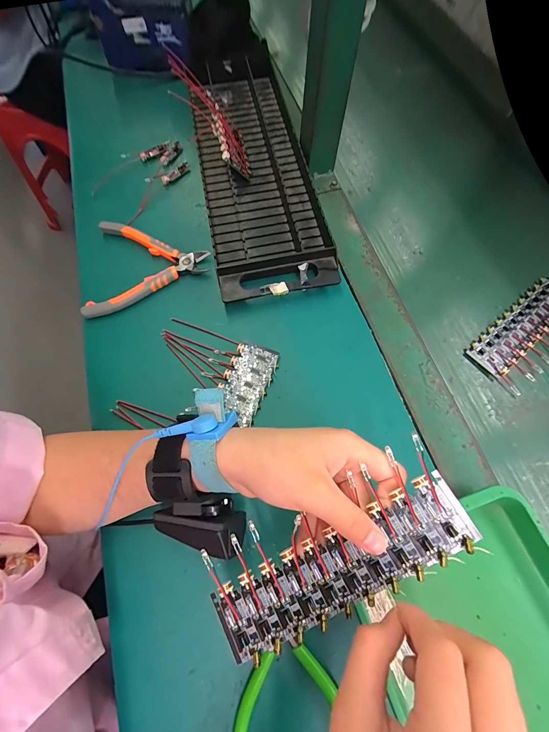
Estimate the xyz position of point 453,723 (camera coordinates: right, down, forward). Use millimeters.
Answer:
(65, 130, 117)

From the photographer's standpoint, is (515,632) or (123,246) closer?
(515,632)

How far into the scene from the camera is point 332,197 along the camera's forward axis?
42.5 centimetres

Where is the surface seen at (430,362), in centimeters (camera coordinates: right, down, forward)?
(16.5, -0.4, 34.0)

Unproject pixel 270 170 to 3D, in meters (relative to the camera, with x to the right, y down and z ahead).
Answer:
(-0.006, -0.267, 0.439)

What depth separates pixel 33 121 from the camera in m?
1.044

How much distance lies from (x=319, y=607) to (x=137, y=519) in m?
0.164

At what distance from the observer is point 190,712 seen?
0.785 ft

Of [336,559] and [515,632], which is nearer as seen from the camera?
[336,559]

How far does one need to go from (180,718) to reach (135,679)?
0.044 metres

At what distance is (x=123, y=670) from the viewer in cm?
25.2

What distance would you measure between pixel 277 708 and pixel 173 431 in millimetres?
222

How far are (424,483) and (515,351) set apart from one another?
0.826 feet

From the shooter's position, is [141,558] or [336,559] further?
[141,558]

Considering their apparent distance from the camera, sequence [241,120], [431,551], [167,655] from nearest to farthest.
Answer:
[431,551], [167,655], [241,120]

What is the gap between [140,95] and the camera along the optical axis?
0.506 m

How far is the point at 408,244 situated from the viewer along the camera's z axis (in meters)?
0.404

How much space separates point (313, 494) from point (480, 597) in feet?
0.658

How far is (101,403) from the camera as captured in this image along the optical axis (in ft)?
1.359

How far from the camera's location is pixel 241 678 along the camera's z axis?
0.246 m

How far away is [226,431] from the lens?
0.687ft

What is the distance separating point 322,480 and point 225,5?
622mm

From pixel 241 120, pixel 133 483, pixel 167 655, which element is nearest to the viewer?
pixel 133 483
